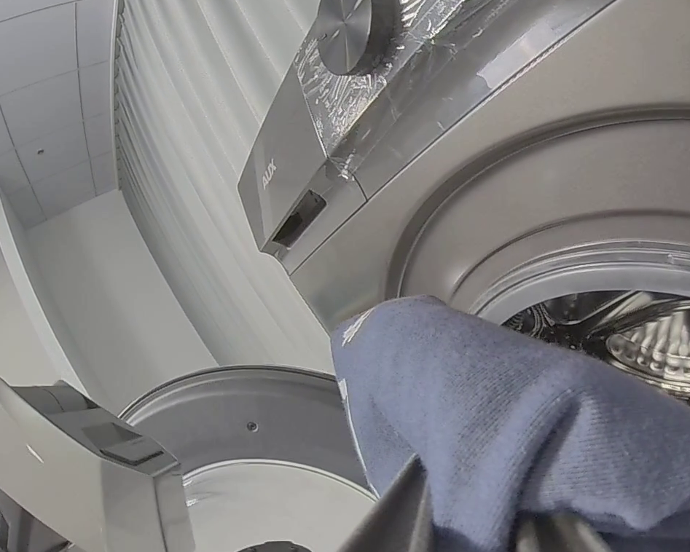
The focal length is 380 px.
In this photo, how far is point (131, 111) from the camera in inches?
105.63

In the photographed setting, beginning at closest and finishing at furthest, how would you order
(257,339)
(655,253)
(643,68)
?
1. (643,68)
2. (655,253)
3. (257,339)

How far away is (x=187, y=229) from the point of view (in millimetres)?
2622

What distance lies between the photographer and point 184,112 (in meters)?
1.813

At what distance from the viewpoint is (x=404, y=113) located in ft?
0.649

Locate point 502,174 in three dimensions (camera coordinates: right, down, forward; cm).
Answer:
(8.0, -5.4, 18.2)

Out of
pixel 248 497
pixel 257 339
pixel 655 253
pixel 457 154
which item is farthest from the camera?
pixel 257 339

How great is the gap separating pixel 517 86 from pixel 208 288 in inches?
117.04

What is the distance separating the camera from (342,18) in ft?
0.597

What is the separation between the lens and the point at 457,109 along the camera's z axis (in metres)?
0.171

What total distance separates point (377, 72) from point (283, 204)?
0.173 meters

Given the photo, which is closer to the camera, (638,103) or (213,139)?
(638,103)

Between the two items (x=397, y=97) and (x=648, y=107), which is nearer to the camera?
(x=648, y=107)

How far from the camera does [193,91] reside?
1.625m

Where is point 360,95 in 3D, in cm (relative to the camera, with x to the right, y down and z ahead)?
(0.5, -10.4, 20.8)

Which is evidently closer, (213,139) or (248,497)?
(248,497)

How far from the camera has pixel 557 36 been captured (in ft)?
0.382

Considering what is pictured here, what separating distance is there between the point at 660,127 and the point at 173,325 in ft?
14.298

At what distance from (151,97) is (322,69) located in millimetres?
2449

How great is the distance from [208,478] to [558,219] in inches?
14.90

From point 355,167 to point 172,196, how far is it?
8.846 ft

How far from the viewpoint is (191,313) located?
12.962 feet

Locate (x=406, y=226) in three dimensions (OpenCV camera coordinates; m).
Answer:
(0.040, -0.033, 0.249)
